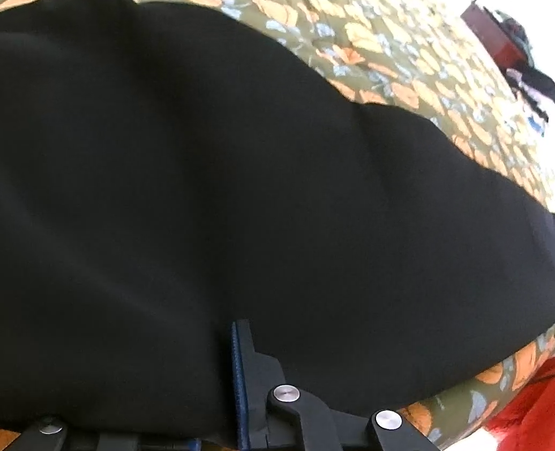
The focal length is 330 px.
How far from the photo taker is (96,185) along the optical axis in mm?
111

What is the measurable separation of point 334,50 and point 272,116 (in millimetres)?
173

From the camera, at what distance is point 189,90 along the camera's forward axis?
14.3 centimetres

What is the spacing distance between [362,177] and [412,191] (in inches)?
1.42

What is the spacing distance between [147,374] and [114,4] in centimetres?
19.6

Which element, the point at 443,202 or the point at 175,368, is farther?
the point at 443,202

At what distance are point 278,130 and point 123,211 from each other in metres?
0.082

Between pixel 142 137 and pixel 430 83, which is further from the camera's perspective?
pixel 430 83

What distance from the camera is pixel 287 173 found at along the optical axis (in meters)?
0.148

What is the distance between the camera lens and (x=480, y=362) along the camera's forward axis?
15.3 cm

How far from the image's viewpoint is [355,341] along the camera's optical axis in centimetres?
13.2

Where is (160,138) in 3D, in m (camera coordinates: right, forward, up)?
(-0.048, 0.131, 0.038)

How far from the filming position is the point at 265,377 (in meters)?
0.083

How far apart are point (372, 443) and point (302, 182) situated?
0.366ft

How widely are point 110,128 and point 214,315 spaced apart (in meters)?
0.088

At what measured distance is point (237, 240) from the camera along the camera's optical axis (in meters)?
0.127

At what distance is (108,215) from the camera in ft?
0.357

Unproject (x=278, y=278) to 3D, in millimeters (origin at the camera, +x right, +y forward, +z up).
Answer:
(1, 128, -20)

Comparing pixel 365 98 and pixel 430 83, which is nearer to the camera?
pixel 365 98

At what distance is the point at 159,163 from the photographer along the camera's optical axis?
127 millimetres

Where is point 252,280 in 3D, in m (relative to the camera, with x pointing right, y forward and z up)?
(-0.009, 0.124, -0.021)

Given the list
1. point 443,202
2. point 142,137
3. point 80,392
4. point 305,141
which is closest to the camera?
point 80,392

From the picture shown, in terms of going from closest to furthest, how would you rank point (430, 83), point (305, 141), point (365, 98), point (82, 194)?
point (82, 194), point (305, 141), point (365, 98), point (430, 83)
